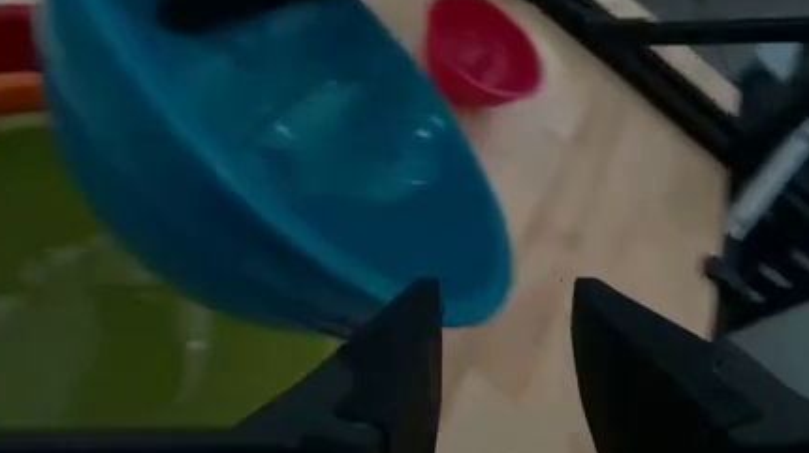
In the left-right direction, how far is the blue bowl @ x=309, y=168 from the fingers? left by 6.6 cm
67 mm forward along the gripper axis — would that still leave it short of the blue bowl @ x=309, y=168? yep
